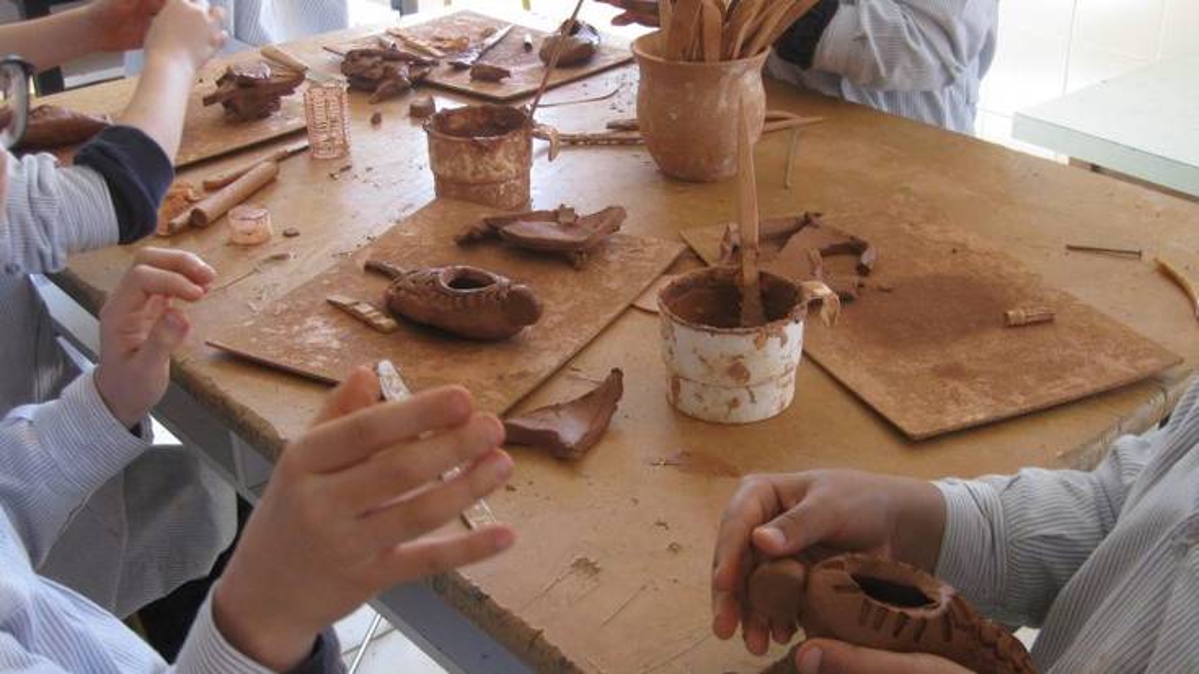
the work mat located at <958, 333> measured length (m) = 0.4
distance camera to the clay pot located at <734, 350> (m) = 1.2
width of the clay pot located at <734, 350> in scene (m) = 0.1
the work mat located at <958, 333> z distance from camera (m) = 1.3
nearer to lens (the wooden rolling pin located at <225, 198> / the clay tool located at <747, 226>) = clay tool
